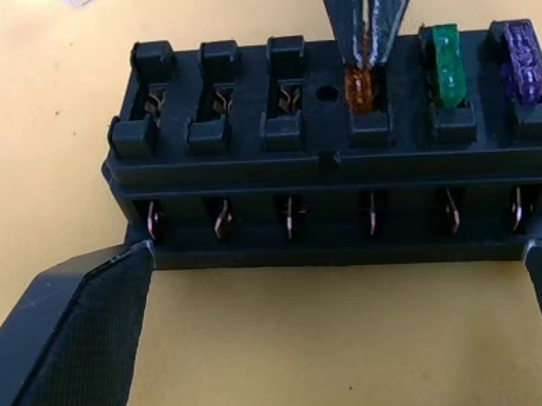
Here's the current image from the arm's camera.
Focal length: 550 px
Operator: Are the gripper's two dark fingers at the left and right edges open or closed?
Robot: Open
Operator: From the camera, how far is the purple fuse seen at (520, 61), in m?
Robot: Approx. 0.100 m
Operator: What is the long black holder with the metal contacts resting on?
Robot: A tan, flat surface
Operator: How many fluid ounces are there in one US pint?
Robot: One US pint is 16 US fluid ounces.
Operator: Camera-to-orange fuse seen at (360, 93) range, in m?
Robot: Approx. 0.103 m
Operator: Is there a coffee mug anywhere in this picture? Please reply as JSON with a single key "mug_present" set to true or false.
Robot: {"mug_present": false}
Operator: Estimate the distance that separates pixel (127, 160) and the orange fuse seen at (360, 93). I need it in m.
Robot: Approx. 0.047 m
Operator: Depth to the green fuse seen at (444, 78), please. I need it in m.
Robot: Approx. 0.099 m
